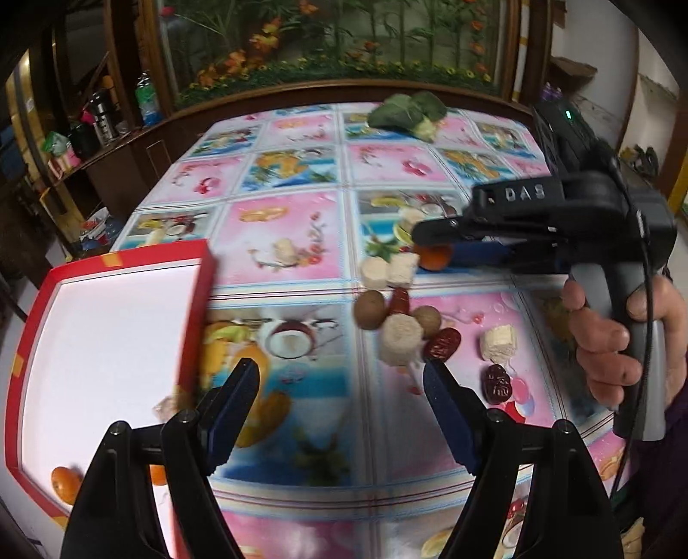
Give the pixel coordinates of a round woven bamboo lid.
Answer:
Not in frame.
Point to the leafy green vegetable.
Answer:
[409, 114]
